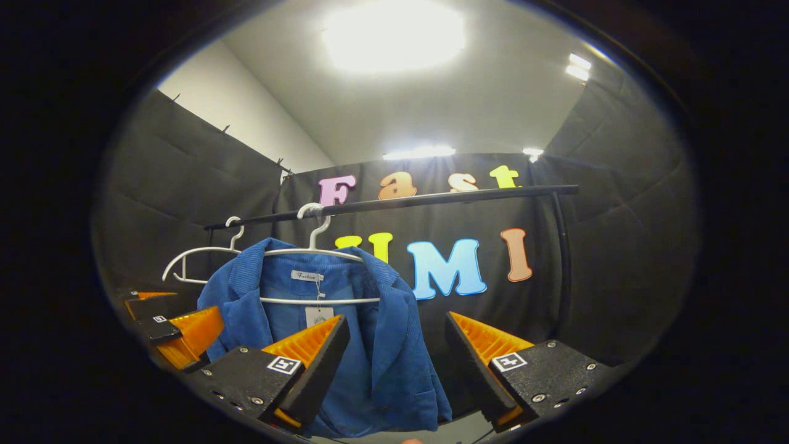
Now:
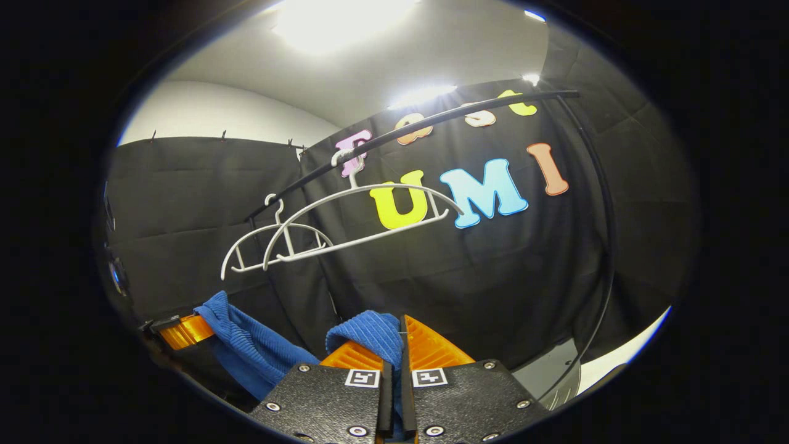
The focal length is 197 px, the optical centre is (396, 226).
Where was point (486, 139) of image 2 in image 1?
[464, 215]
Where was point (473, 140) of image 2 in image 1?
[451, 214]
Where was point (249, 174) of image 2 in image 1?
[230, 180]
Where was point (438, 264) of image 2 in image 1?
hidden
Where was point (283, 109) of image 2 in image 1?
[290, 125]
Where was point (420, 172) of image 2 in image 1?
[390, 236]
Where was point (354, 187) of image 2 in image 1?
[311, 248]
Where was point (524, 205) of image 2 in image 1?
[482, 287]
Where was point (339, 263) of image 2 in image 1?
hidden
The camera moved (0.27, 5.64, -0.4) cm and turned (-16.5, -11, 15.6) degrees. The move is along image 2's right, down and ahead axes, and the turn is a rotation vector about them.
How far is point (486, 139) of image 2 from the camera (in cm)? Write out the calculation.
Same point in image 1: (464, 215)
Lens distortion: too large to triangulate
Depth by eye ≈ 83.2 cm
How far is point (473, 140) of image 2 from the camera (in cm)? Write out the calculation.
Same point in image 1: (451, 214)
Lens distortion: too large to triangulate
Depth by eye ≈ 86.2 cm
